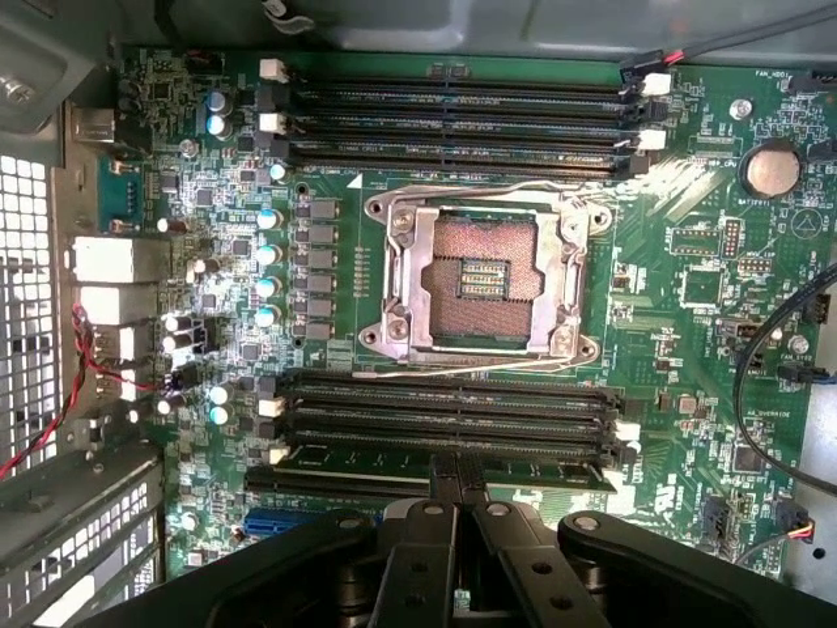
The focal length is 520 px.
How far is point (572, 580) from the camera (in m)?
0.08
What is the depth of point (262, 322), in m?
0.22
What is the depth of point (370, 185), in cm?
21.7
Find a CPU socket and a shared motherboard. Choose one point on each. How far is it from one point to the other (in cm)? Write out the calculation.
CPU socket: at (487, 262), depth ~ 21.6 cm
Shared motherboard: at (402, 258), depth ~ 21.4 cm
Offset in the image plane ~ 3.6 cm
Depth offset = 21.6 - 21.4 = 0.2 cm
Distance = sqrt(offset in the image plane**2 + depth offset**2) = sqrt(3.6**2 + 0.2**2) = 3.6 cm
